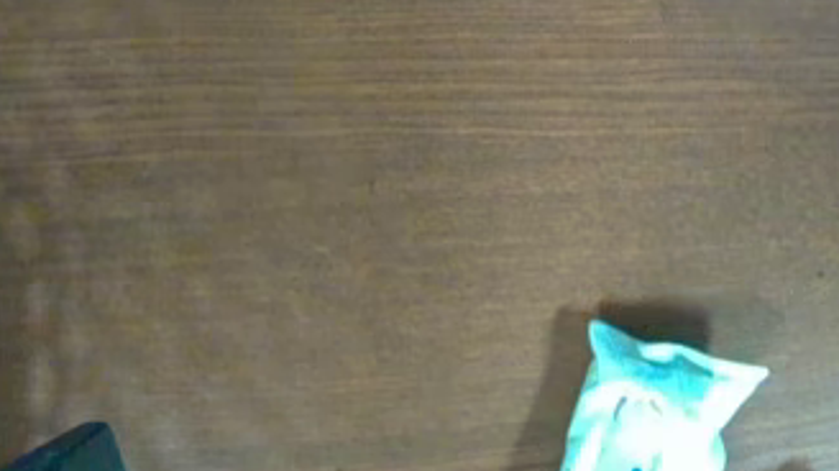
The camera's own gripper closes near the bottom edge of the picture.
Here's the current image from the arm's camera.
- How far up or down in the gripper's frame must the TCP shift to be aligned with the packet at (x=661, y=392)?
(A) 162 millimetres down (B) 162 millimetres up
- (A) 162 millimetres down
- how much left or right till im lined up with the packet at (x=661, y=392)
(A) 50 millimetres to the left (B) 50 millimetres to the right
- (B) 50 millimetres to the right
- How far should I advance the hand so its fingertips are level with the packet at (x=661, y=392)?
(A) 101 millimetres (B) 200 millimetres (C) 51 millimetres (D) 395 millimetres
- (B) 200 millimetres
